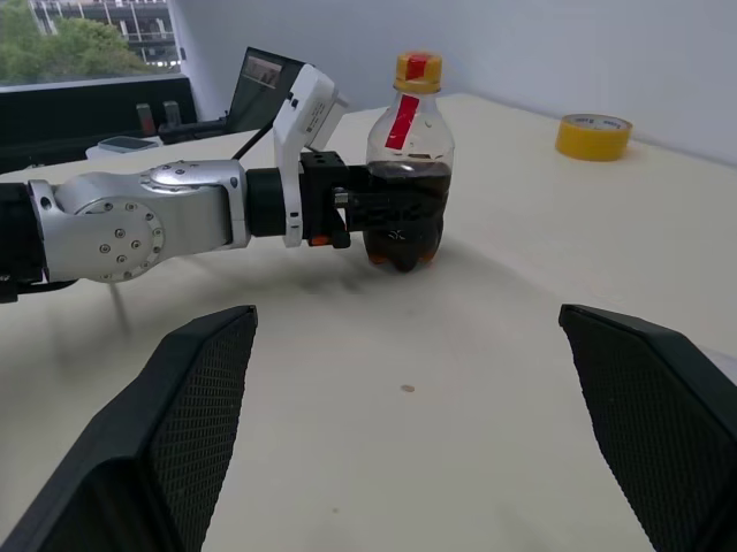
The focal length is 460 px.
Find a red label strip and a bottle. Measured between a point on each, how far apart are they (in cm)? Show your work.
Red label strip: at (408, 106), depth ~ 32.1 cm
Bottle: at (410, 140), depth ~ 32.4 cm
Gap across the image ~ 2.4 cm
Depth gap = 32.4 - 32.1 = 0.3 cm
Total distance = sqrt(gap across the image**2 + depth gap**2) = sqrt(2.4**2 + 0.3**2) = 2.4 cm
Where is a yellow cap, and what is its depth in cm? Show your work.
Location: (418, 68)
Opposite edges: (396, 69), (441, 75)
Span in pixels = sqrt((441 - 396)**2 + (75 - 69)**2) = 45 px
True span ~ 3.2 cm
Depth = focal length * true span / span in pixels = 460 * 3.2 / 45 = 32.7 cm
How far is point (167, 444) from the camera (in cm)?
6.0
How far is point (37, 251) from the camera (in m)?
0.25
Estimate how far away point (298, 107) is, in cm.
27.9
